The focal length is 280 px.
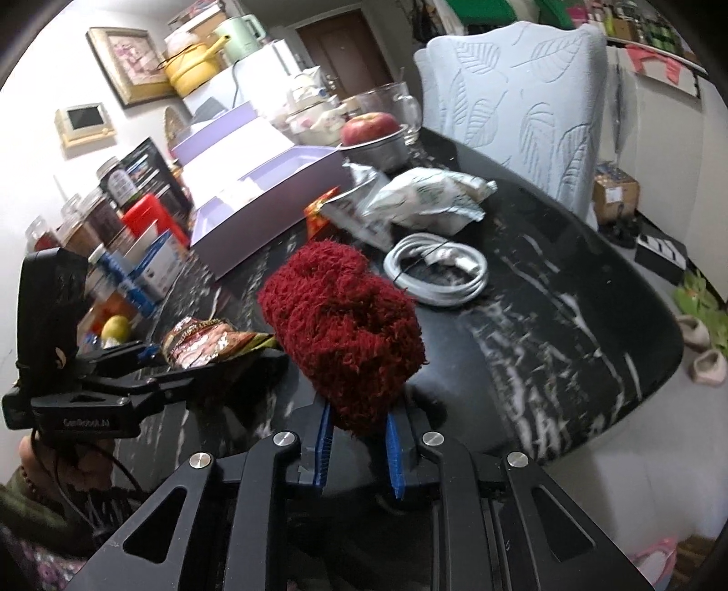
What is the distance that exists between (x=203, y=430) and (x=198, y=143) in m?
0.651

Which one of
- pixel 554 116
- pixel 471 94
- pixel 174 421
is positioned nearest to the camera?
pixel 174 421

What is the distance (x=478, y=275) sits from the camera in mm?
157

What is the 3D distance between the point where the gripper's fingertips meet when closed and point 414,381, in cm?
3.4

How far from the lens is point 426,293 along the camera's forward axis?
0.561ft

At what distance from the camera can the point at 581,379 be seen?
0.106 m

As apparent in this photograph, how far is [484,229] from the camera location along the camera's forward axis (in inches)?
8.01

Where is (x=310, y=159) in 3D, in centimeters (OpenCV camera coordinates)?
(-8.2, -26.0, 42.8)

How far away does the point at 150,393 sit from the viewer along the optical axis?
0.374 ft

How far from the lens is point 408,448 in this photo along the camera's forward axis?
0.076 m

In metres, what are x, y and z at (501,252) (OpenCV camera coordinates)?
(0.103, -0.042, 0.181)

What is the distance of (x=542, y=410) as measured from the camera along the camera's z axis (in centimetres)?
10.7

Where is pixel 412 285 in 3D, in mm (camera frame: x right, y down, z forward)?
(35, -16, 178)

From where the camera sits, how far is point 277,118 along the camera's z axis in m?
0.524

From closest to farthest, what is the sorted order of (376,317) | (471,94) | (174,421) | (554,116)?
1. (376,317)
2. (174,421)
3. (554,116)
4. (471,94)

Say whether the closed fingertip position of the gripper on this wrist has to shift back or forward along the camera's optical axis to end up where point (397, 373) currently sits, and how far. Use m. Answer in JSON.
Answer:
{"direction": "back", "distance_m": 0.031}

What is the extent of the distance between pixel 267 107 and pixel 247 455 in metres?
0.712

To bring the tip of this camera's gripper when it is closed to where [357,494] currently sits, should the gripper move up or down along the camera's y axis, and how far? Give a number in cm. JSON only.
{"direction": "down", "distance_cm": 5.4}

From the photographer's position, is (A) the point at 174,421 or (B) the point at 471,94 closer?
(A) the point at 174,421

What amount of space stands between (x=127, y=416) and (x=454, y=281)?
0.206 meters

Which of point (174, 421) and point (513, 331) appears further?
point (174, 421)

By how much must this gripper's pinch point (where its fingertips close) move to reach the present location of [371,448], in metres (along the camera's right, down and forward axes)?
(0.005, 0.034, 0.001)

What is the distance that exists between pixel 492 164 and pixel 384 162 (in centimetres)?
13.4

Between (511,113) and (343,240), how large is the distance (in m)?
0.376

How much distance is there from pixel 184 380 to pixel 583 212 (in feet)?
1.566

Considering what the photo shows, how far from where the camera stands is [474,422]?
11.9 cm

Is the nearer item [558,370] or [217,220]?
[558,370]
